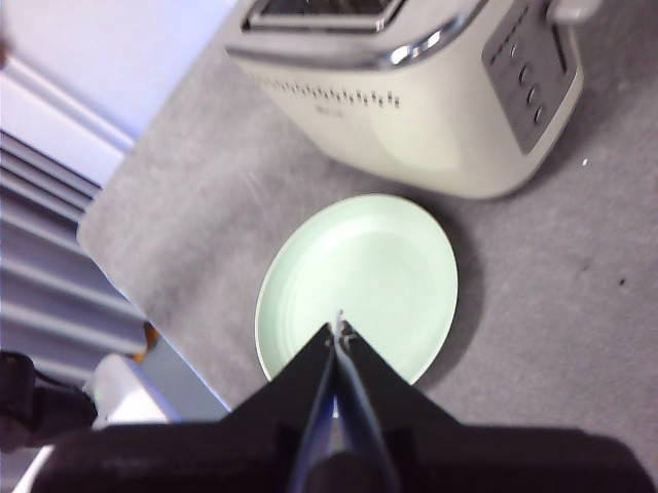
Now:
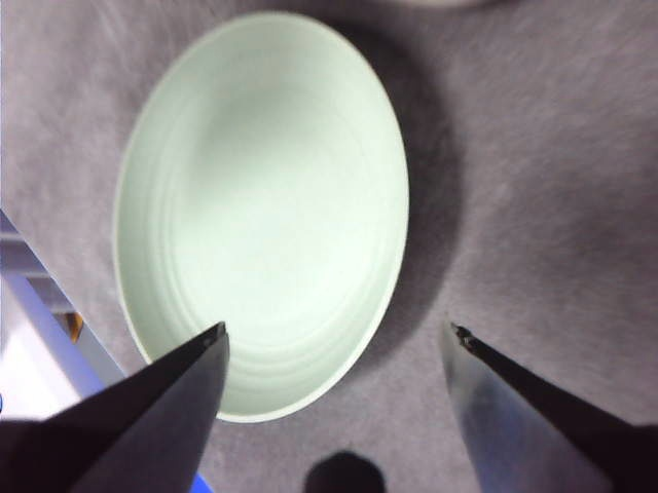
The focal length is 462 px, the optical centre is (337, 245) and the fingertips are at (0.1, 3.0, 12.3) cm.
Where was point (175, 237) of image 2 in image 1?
[294, 317]
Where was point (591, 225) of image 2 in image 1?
[550, 303]
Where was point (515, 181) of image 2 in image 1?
[511, 281]
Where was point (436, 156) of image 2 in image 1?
[469, 270]
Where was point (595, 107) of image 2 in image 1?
[550, 248]
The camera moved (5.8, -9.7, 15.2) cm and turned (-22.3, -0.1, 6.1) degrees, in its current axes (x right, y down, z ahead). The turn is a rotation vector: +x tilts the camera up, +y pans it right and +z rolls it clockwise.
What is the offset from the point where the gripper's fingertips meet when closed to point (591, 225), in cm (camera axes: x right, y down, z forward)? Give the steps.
In image 1: (550, 303)
Lens distortion: small
With the camera's turn undone = (550, 303) rotated by (22.3, 0.1, -6.1) degrees = (554, 96)
Shift in y = 96 - 225 = -129 px
Pixels from centre = 96 - 245 = -149 px
Depth = (focal length * move down - pixels from centre * move ahead) / shift = (462 * (-9.7) - (-149) * 15.2) / (-129) = (-4481.4 - (-2264.8)) / (-129) = -2216.6 / (-129) = 17.2 cm
Right of the camera = (x - centre x) * depth / focal length = (591 - 337) * 17.2 / 462 = 9.5 cm
Down from the camera = (y - centre y) * depth / focal length = (225 - 245) * 17.2 / 462 = -0.7 cm
From the fingertips = (right, down, depth) - fingertips = (9.5, -0.7, 17.2) - (0.1, 3.0, 12.3) = (9.4, -3.7, 4.9) cm
Between the fingers? no
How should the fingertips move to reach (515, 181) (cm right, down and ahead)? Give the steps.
In image 1: (511, 281)
Lens distortion: small
With the camera's turn undone = (511, 281) rotated by (22.3, 0.1, -6.1) degrees = (515, 76)
Shift in y = 76 - 181 = -105 px
Pixels from centre = 76 - 245 = -169 px
Depth = (focal length * move down - pixels from centre * move ahead) / shift = (462 * (-9.7) - (-169) * 15.2) / (-105) = (-4481.4 - (-2568.8)) / (-105) = -1912.6 / (-105) = 18.2 cm
Right of the camera = (x - centre x) * depth / focal length = (515 - 337) * 18.2 / 462 = 7.0 cm
Down from the camera = (y - centre y) * depth / focal length = (181 - 245) * 18.2 / 462 = -2.5 cm
From the fingertips = (right, down, depth) - fingertips = (7.0, -2.5, 18.2) - (0.1, 3.0, 12.3) = (6.9, -5.5, 5.9) cm
Between the fingers? no
